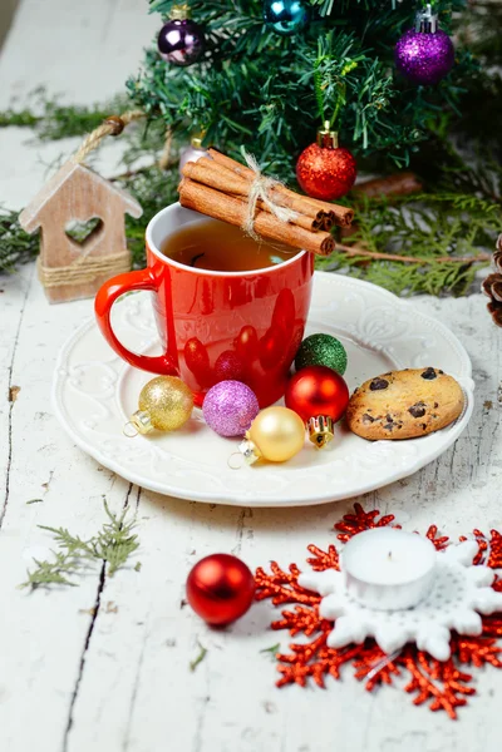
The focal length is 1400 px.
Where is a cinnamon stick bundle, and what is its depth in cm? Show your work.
Location: (236, 196)
Opposite edges: (182, 173), (349, 226)
Span in pixels = sqrt((349 - 182)^2 + (226 - 173)^2) = 175 px
Physical span: about 8.9 cm
Distance from the camera = focal length * physical span / span in pixels = 1400 * 8.9 / 175 = 71.2 cm
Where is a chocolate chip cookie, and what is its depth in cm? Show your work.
Location: (404, 404)
Opposite edges: (347, 415), (462, 392)
Span in pixels = sqrt((462 - 347)^2 + (415 - 392)^2) = 117 px
Physical span: about 5.9 cm
Distance from the camera = focal length * physical span / span in pixels = 1400 * 5.9 / 117 = 70.6 cm
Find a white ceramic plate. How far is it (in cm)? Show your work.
Location: (207, 453)
Opposite edges: (64, 426), (471, 385)
Span in pixels = sqrt((471 - 64)^2 + (426 - 385)^2) = 409 px
Physical span: about 20.6 cm
Distance from the camera = focal length * physical span / span in pixels = 1400 * 20.6 / 409 = 70.5 cm
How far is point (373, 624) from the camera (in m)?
0.61
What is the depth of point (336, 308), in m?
0.80
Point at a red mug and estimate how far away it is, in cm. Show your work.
Location: (216, 316)
Opposite edges: (106, 283), (299, 341)
Span in pixels = sqrt((299 - 106)^2 + (341 - 283)^2) = 202 px
Physical span: about 10.1 cm
Distance from the camera = focal length * physical span / span in pixels = 1400 * 10.1 / 202 = 70.0 cm
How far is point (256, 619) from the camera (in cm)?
62.6
